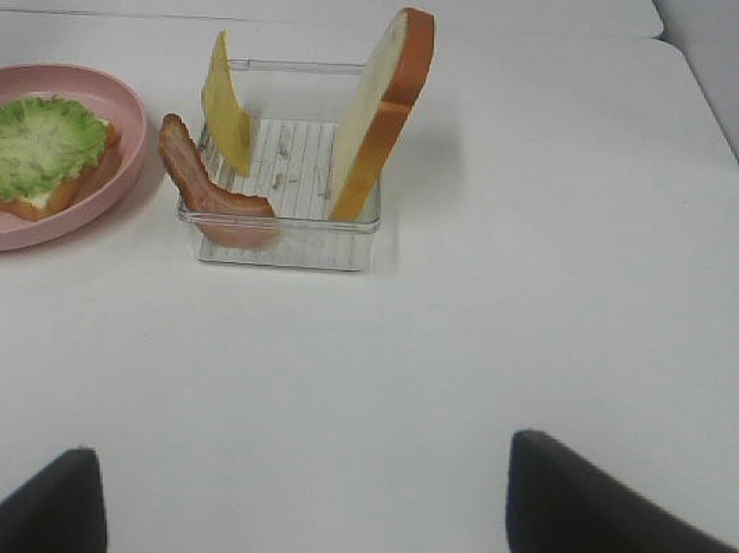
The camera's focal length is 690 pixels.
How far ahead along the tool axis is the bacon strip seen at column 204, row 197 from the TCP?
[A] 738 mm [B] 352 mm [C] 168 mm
[B] 352 mm
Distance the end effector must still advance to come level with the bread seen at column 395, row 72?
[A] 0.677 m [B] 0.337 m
[B] 0.337 m
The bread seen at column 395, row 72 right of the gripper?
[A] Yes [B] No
[A] Yes
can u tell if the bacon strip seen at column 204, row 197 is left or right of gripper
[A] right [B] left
[B] left
